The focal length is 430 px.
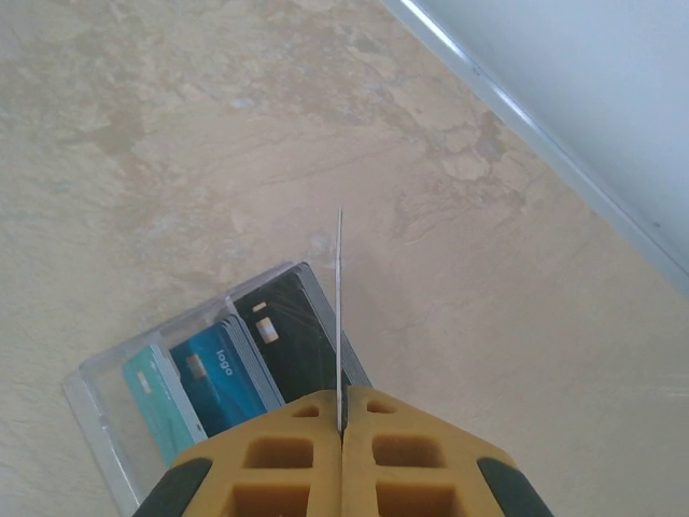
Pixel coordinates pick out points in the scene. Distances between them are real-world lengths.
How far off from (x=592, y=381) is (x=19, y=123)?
1.361 feet

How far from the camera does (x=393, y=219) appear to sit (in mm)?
297

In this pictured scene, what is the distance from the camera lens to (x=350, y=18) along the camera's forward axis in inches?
12.93

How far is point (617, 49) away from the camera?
348 millimetres

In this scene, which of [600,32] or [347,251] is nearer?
[347,251]

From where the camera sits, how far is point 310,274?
0.19 meters

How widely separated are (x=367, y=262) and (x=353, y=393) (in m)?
0.20

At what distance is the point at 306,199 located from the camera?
27.9cm

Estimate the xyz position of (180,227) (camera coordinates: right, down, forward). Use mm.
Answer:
(-95, -17, 248)

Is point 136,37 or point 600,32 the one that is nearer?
point 136,37

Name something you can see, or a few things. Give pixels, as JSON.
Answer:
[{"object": "clear tray", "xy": [92, 390]}]

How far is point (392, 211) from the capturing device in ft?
0.98

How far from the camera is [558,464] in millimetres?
292

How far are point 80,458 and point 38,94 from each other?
0.20 metres

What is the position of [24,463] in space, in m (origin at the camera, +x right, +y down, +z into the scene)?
(-0.150, 0.098, 0.198)

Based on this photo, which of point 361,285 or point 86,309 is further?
point 361,285

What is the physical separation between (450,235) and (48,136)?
0.853ft

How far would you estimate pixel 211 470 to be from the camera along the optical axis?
0.06 metres
